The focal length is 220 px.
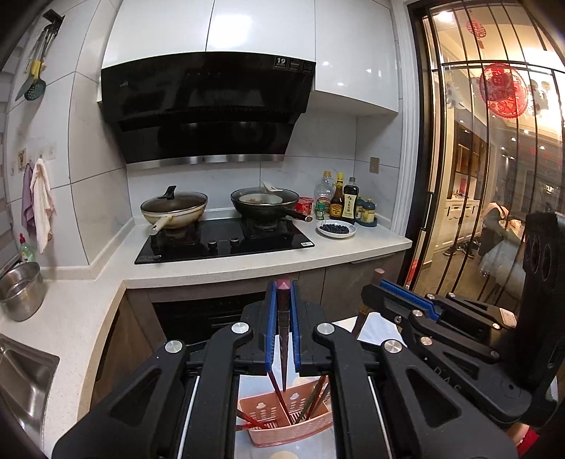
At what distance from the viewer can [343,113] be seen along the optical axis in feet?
4.060

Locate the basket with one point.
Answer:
[290, 428]

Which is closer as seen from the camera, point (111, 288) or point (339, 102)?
point (111, 288)

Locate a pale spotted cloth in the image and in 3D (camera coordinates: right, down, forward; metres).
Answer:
(374, 330), at (0.268, 0.298, 0.552)

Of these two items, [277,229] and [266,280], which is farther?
[277,229]

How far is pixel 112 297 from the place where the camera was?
20.02 inches

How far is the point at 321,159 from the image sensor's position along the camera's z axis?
4.371ft

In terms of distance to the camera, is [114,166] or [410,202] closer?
[114,166]

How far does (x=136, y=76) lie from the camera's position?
1.748 feet

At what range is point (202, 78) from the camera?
642 millimetres

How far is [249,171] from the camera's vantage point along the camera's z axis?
1.214 meters

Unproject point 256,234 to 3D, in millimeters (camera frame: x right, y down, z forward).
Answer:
(-123, 23, 1000)

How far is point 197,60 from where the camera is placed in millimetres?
585

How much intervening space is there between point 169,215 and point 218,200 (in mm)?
462

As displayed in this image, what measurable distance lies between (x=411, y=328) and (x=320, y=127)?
1.361 metres

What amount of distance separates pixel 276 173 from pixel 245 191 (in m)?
0.320

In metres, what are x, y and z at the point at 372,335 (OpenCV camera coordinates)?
(0.257, 0.305, 0.532)

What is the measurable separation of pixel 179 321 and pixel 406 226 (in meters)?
1.196

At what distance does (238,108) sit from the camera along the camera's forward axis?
801 mm
